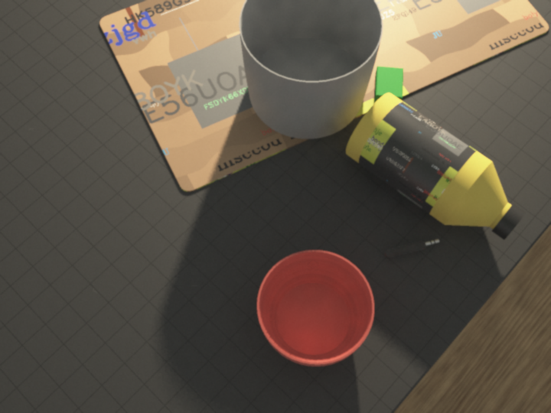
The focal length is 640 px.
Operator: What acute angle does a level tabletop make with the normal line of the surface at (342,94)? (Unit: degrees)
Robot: 2°
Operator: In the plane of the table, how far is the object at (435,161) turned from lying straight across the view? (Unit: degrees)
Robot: 40°
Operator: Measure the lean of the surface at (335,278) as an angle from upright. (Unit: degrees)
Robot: 29°
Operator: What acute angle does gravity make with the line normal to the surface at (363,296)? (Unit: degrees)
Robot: 76°
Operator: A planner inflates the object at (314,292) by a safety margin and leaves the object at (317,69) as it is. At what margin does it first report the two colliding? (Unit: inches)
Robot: 5 in
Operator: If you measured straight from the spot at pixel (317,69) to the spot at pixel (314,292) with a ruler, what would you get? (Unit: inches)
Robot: 9 in
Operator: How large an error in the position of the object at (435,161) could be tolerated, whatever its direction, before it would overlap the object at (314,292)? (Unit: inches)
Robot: 3 in
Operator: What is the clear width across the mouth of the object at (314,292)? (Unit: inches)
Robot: 4 in
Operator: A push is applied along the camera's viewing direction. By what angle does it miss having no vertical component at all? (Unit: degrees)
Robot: 66°
